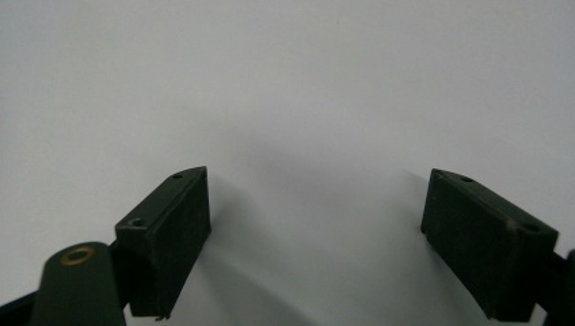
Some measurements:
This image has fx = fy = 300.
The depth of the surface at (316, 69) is 5.6 in.
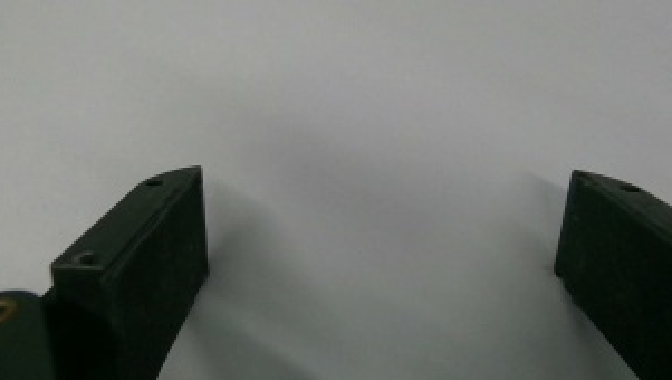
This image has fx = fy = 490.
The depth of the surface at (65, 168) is 4.5 in.
